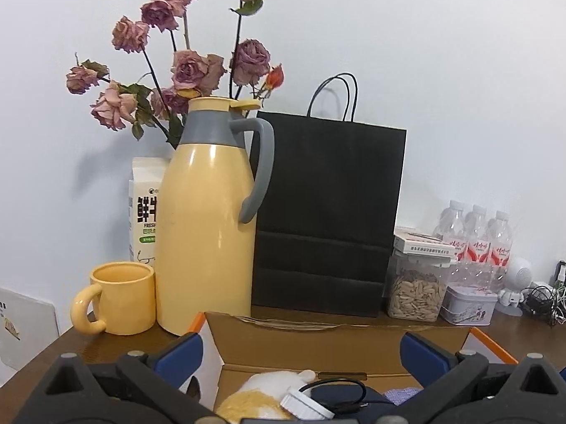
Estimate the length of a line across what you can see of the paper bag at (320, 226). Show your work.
Actual size ≈ 32.7 cm
Opposite edges: (312, 311), (332, 119)
Size in pixels = √((332 - 312)² + (311 - 119)²) = 193 px
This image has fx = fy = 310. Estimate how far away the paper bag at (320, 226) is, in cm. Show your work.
Distance = focal length × actual size / size in pixels = 310 × 32.7 / 193 = 52.5 cm
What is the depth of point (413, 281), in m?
0.513
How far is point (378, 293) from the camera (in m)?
0.525
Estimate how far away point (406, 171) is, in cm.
59.2
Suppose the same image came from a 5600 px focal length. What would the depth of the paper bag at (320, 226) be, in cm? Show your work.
Distance = focal length × actual size / size in pixels = 5600 × 32.7 / 193 = 948.8 cm
